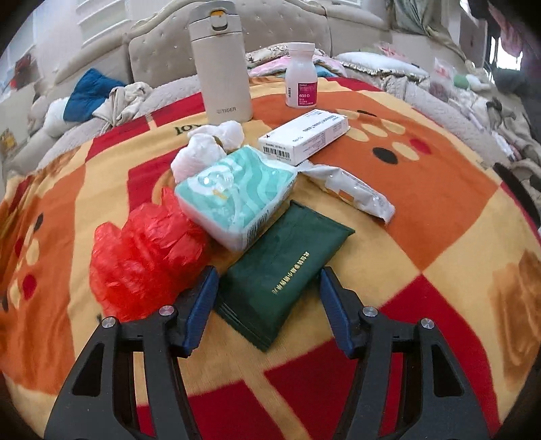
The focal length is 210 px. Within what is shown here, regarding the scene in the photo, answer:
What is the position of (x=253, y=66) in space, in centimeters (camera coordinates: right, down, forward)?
(-6.8, -77.6, 83.0)

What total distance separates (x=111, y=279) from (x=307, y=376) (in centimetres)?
10.9

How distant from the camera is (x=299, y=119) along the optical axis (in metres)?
0.206

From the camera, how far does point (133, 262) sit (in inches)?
3.13

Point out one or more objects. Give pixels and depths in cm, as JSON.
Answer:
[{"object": "crumpled red plastic bag", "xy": [145, 257], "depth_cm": 8.3}, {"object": "dark green packet", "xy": [280, 274], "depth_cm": 11.6}, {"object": "teal tissue pack", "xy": [236, 196], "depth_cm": 12.4}, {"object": "white pill bottle", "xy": [301, 74], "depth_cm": 24.4}, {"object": "empty white wrapper", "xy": [351, 190], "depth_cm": 14.8}, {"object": "white medicine box", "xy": [304, 135], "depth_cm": 17.9}]

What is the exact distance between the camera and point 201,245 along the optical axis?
104 mm

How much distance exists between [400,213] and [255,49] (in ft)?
4.796

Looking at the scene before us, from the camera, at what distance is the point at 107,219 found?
0.524ft

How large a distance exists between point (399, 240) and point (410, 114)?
31.4 centimetres

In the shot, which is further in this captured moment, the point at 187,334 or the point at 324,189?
the point at 324,189

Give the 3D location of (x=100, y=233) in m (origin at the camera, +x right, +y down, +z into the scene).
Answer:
(-0.086, 0.006, 0.083)

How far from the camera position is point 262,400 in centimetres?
7.8

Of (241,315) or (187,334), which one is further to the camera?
(241,315)

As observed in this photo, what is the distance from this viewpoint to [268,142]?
0.180 m

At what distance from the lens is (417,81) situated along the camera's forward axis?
94.9 cm

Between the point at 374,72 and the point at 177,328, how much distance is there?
1.550 metres

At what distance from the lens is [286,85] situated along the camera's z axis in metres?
0.266

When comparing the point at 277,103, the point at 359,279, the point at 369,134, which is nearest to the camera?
the point at 359,279
